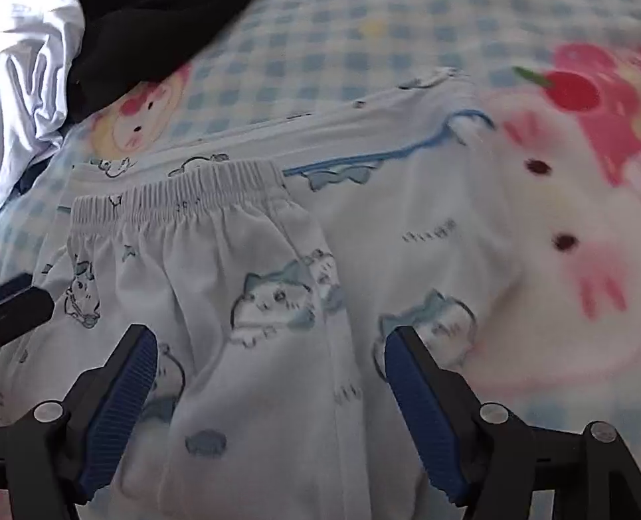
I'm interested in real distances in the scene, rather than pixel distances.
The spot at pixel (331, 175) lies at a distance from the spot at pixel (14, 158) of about 30 centimetres.
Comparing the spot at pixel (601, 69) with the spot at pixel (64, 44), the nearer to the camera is the spot at pixel (601, 69).
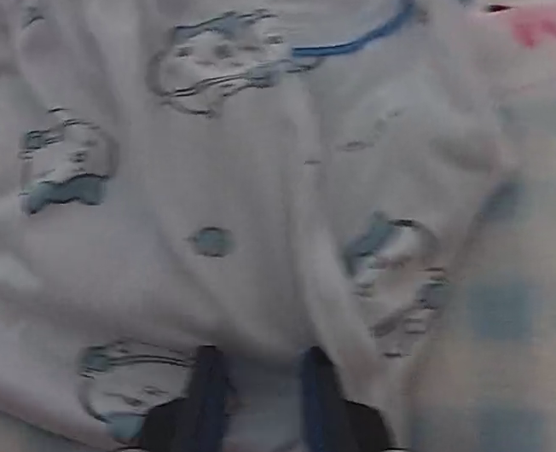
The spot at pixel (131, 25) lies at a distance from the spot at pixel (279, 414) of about 11 centimetres.
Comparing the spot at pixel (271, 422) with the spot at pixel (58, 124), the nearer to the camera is the spot at pixel (271, 422).
